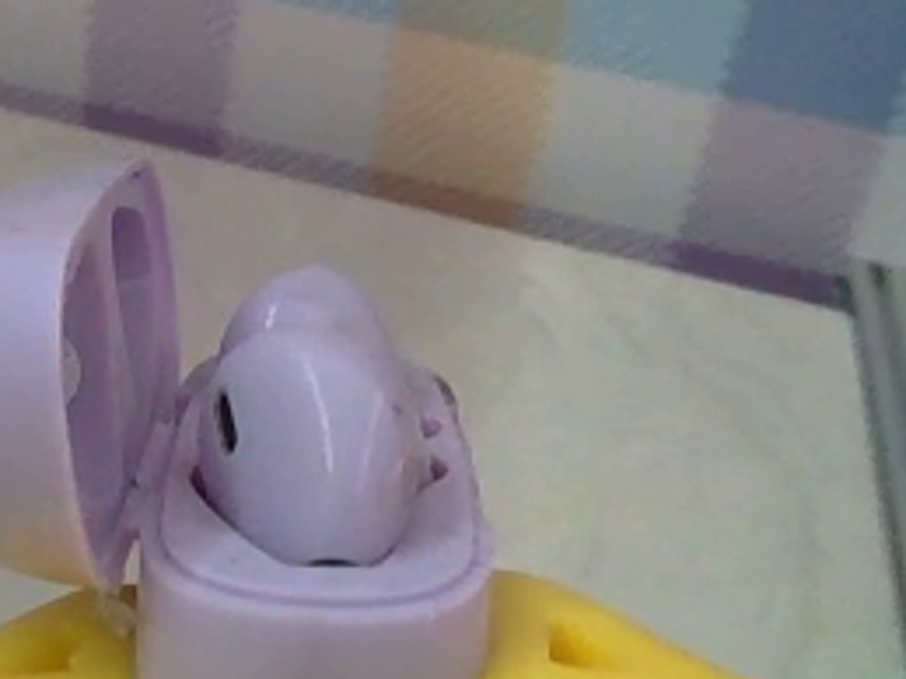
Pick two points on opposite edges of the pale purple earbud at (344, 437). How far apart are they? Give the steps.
Actual size ≈ 1.4 cm
Edge pixels: (208, 364), (427, 482)
Apparent size = sqrt((427 - 208)^2 + (482 - 364)^2) = 249 px
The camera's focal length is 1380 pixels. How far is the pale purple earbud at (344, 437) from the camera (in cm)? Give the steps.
Depth = focal length * actual size / apparent size = 1380 * 1.4 / 249 = 7.8 cm
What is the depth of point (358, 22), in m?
0.755
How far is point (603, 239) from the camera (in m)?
0.773
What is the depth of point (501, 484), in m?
0.547
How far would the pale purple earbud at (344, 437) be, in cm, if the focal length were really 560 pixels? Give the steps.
Depth = focal length * actual size / apparent size = 560 * 1.4 / 249 = 3.1 cm
